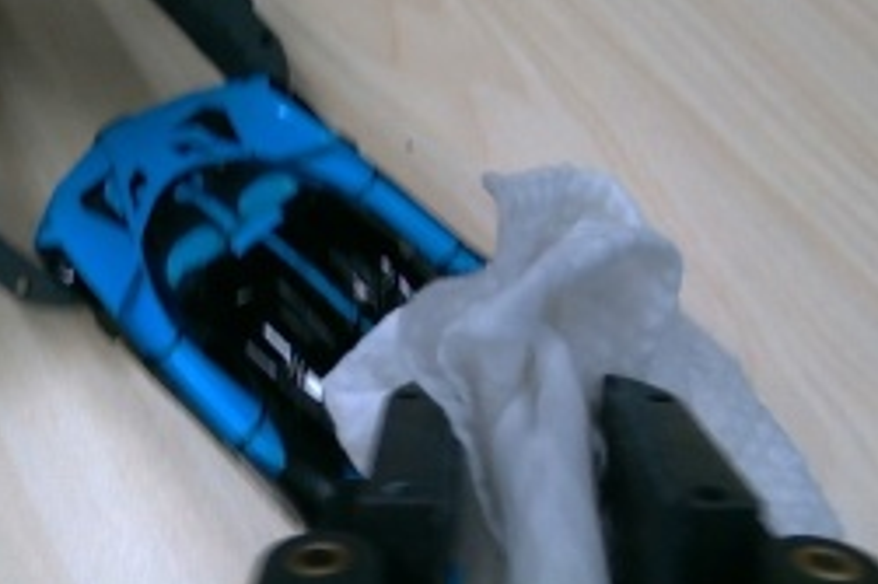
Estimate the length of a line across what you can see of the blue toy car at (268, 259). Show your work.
Physical size: about 6.2 cm
Endpoints: (160, 379), (359, 158)
Apparent size = sqrt((359 - 160)^2 + (379 - 158)^2) = 297 px
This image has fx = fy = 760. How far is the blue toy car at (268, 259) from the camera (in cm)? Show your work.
Distance from the camera = focal length * physical size / apparent size = 760 * 6.2 / 297 = 15.9 cm
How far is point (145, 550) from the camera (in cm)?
15.7
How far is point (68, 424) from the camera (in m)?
0.167
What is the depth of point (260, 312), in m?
0.150
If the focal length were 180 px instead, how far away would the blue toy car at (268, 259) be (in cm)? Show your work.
Distance from the camera = focal length * physical size / apparent size = 180 * 6.2 / 297 = 3.8 cm
